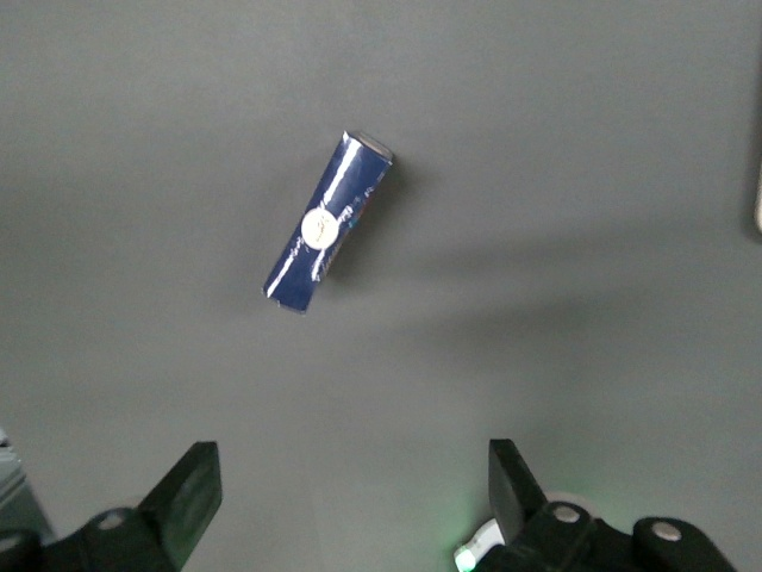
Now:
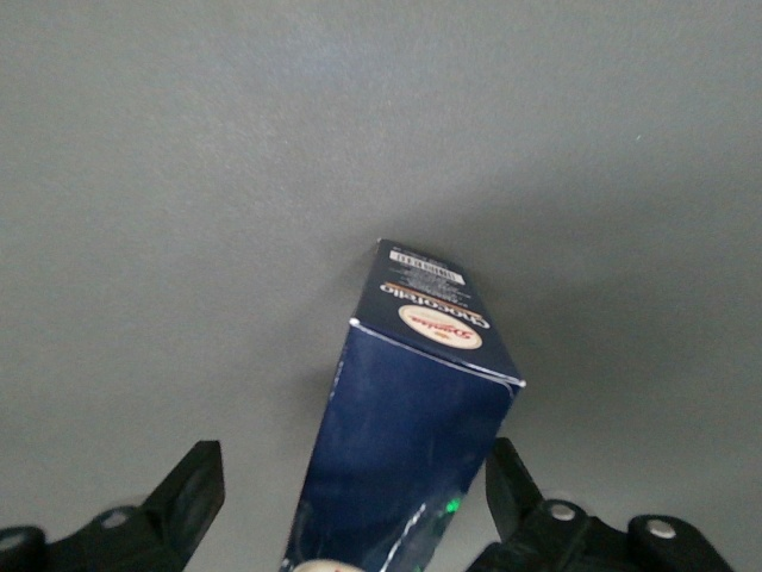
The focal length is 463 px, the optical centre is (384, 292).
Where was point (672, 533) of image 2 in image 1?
on the gripper
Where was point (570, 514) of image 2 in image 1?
on the gripper
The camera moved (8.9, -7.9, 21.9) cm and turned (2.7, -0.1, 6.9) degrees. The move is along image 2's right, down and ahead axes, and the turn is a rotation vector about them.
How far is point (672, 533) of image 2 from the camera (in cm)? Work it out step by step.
In image 1: it moves with the camera, so can't triangulate
Depth ≈ 9.3 cm
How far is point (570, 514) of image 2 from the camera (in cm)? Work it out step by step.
In image 1: it moves with the camera, so can't triangulate
Depth ≈ 10.1 cm
